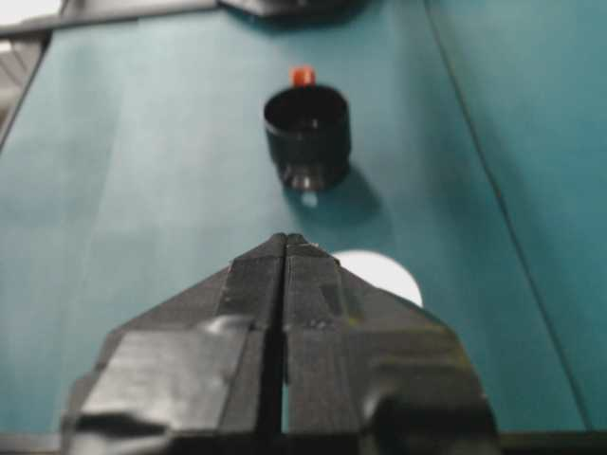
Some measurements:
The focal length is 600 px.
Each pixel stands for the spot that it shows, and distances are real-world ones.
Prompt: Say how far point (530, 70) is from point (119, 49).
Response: I get 472 mm.

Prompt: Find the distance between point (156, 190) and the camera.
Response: It's about 533 mm away.

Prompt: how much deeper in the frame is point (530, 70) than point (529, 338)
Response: Something like 204 mm.

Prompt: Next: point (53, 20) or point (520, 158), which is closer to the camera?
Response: Should be point (520, 158).

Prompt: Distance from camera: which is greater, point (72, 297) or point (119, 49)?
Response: Looks like point (119, 49).

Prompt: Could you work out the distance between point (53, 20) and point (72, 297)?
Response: Straight line: 487 mm.

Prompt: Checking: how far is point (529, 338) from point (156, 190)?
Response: roughly 338 mm

